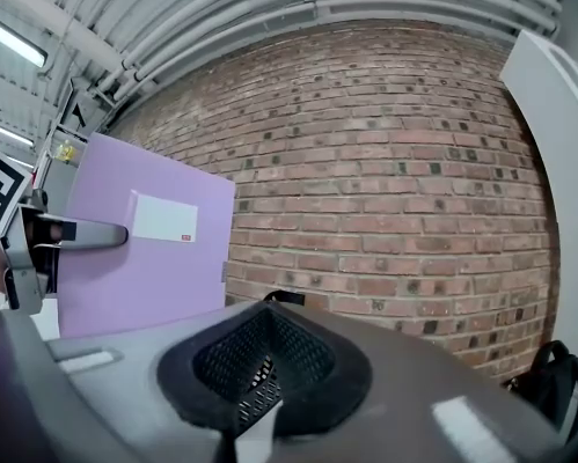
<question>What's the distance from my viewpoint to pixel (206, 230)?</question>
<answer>approximately 0.267 metres</answer>
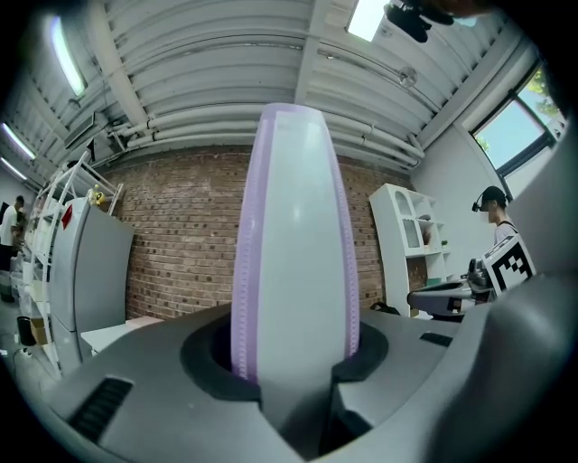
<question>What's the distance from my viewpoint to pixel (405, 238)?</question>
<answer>approximately 0.898 metres</answer>
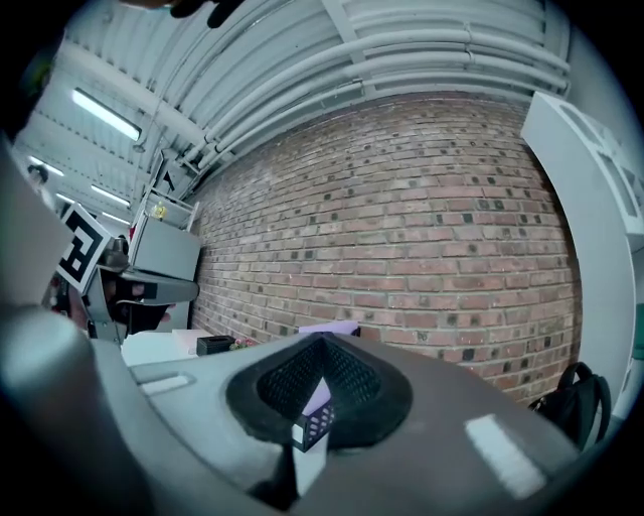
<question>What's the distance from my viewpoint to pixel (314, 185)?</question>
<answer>approximately 0.787 metres</answer>
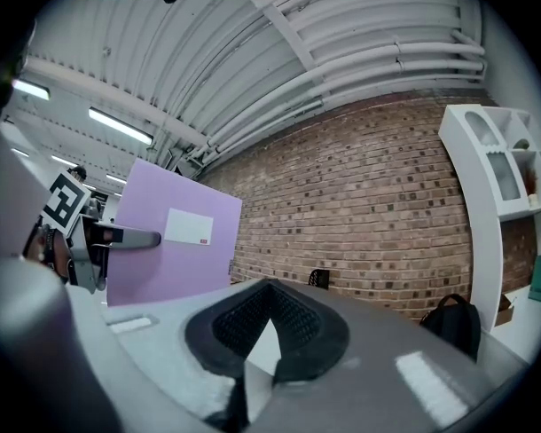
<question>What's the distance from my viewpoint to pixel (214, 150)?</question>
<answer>approximately 1.853 metres</answer>
